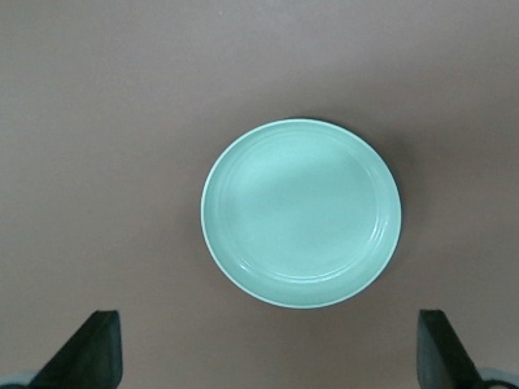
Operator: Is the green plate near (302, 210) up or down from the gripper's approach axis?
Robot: down
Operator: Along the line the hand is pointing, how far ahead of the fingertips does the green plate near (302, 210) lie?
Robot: 34.4 cm
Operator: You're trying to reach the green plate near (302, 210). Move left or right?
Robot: right
